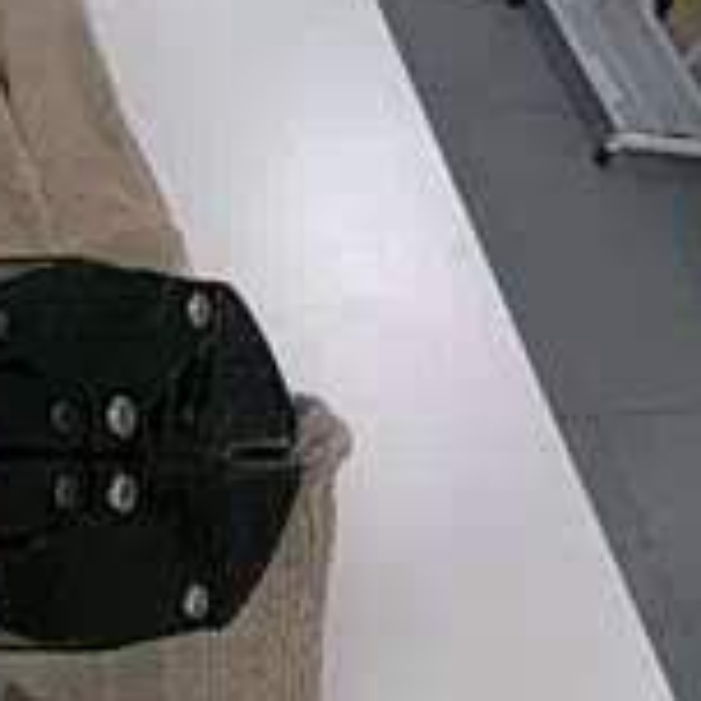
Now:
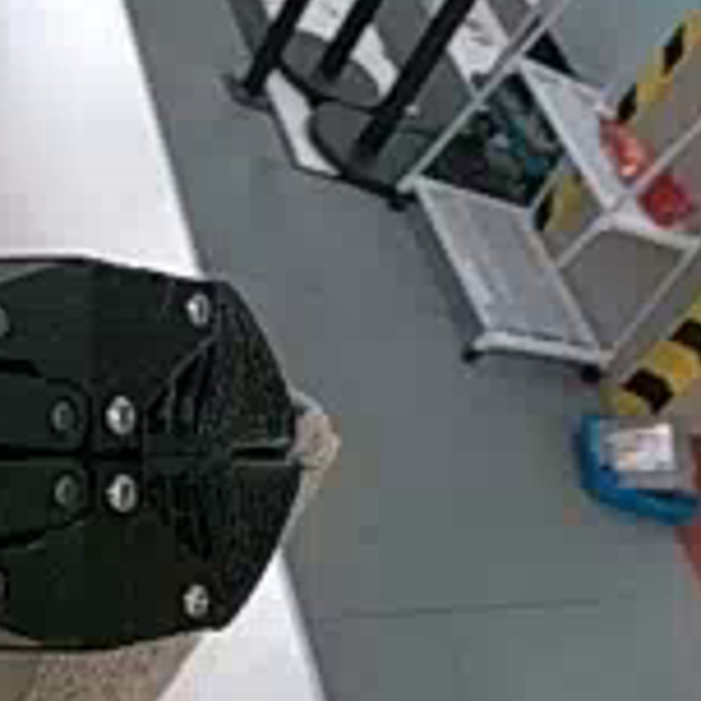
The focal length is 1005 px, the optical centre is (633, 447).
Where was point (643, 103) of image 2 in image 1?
out of view
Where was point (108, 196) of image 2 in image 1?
[315, 9]
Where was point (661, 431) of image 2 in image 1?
out of view
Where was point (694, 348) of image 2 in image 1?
out of view
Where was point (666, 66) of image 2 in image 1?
out of view
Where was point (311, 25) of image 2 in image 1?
out of view
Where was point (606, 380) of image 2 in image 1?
out of view
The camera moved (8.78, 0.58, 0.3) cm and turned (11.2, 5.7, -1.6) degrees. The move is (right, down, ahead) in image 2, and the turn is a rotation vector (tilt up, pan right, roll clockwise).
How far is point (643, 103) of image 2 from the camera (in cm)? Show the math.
Same point in image 1: out of view, so can't triangulate
Estimated depth: about 256.6 cm
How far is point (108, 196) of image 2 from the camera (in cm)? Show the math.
Same point in image 1: (315, 9)
Lens distortion: small
Without the rotation = (315, 9) rotated by (-11.2, -5.7, 1.6) degrees = (235, 206)
Disparity in x = 235 - 108 = 127 px
Pixels from centre = 235 - 633 = -398 px
Depth = (focal length * move right - pixels from centre * move ahead) / disparity = (1005 * 8.78 - (-398) * 0.3) / 127 = (8823.9 - (-119.4)) / 127 = 8943.3 / 127 = 70.4 cm
